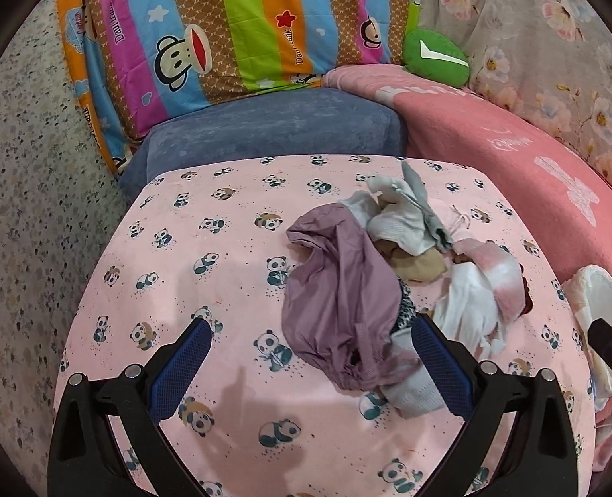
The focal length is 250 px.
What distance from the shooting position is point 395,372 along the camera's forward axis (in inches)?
5.59

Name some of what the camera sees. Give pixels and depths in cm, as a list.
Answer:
- blue-grey cushion [274, 129]: 51.6 cm
- mauve cloth [338, 289]: 19.0 cm
- striped monkey-print pillow [226, 46]: 54.2 cm

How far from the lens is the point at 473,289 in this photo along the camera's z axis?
182 millimetres

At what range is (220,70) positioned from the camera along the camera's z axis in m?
0.600

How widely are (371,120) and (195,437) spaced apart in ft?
2.418

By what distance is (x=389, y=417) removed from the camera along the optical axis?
0.151 metres

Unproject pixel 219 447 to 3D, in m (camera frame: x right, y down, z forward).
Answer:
(-0.070, 0.158, 0.138)

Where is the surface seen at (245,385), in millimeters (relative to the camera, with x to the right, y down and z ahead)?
(-50, 112, 174)

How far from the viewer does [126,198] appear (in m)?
0.629

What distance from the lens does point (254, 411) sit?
160 mm

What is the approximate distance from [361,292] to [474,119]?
0.641 m

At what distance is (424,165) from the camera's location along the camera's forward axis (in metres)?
0.384

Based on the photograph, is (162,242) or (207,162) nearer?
(162,242)

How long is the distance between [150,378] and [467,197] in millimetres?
421

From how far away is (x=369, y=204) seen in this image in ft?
0.799

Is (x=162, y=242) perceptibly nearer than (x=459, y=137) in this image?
Yes

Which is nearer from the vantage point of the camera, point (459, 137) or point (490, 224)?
point (490, 224)

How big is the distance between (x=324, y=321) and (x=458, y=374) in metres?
0.125
